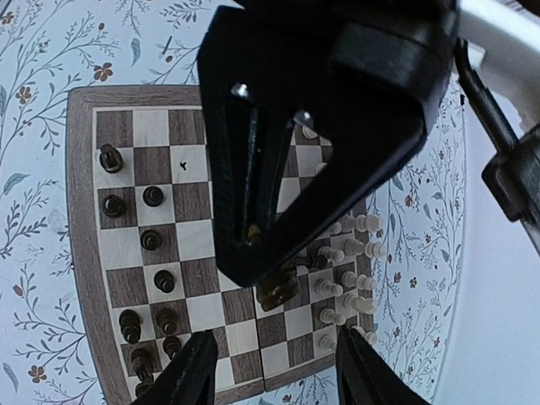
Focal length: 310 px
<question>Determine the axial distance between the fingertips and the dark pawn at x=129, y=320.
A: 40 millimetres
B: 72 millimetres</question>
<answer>B</answer>
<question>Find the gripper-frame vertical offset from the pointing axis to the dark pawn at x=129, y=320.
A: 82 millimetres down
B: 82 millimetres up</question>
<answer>A</answer>
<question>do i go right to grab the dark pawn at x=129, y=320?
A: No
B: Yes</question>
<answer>A</answer>
